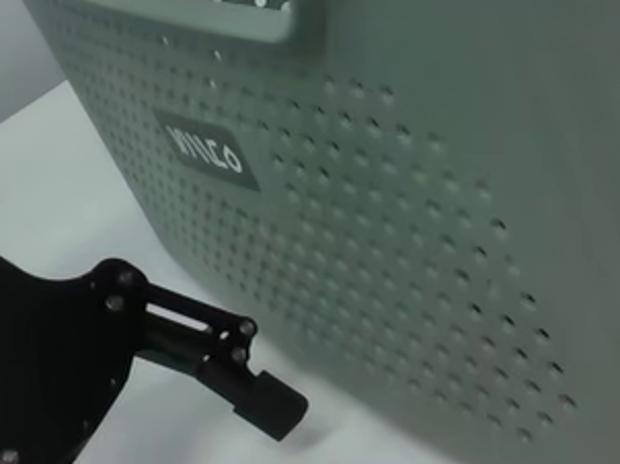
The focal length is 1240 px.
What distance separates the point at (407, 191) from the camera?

Looks like 291 mm.

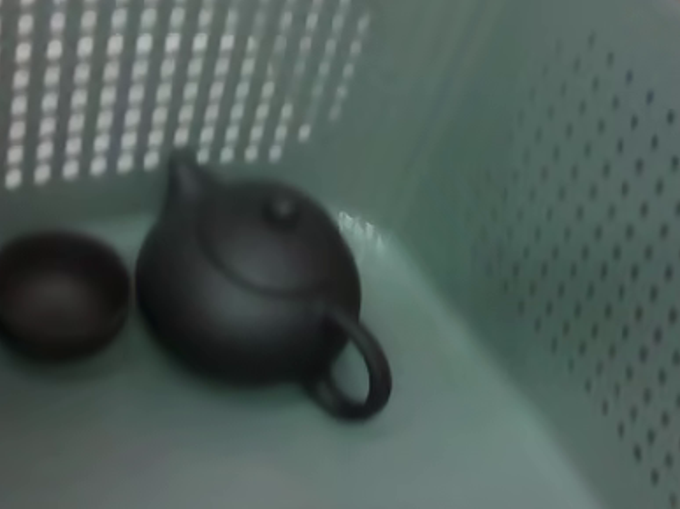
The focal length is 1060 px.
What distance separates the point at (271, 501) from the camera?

Looks like 356 mm.

